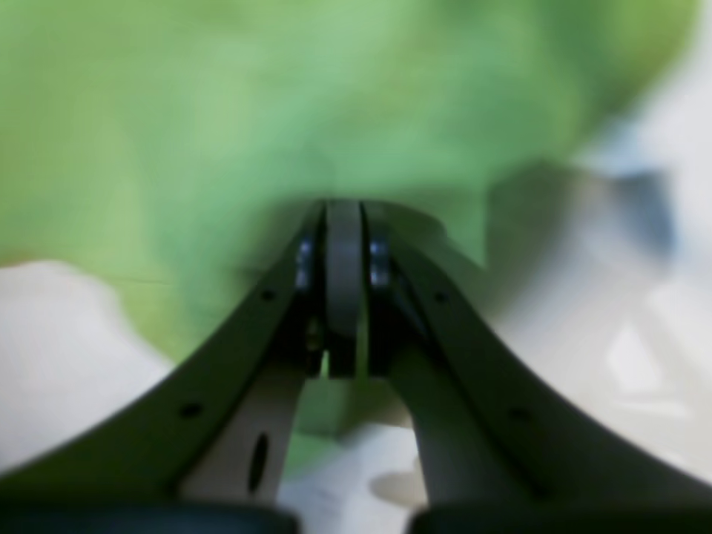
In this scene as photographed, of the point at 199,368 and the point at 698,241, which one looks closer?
the point at 199,368

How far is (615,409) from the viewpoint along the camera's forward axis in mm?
126

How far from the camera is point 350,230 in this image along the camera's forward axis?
0.316 feet

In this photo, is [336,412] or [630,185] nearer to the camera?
[630,185]

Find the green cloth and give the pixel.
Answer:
[175, 111]

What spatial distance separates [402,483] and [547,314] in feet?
0.311

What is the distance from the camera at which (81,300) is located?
19.5 centimetres

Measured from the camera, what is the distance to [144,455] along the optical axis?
0.049m

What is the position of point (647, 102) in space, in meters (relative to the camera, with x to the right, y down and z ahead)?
(0.072, -0.040, 0.100)

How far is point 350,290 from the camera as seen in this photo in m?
0.092

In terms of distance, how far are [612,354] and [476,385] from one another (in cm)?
8.4

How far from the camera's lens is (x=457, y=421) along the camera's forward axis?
2.53 inches

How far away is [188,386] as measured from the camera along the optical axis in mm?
62

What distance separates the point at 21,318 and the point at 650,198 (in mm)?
290

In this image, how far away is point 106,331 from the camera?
0.650 ft

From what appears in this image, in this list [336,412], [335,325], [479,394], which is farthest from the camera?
[336,412]

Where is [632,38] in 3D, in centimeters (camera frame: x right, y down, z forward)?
(6.6, -5.5, 9.7)
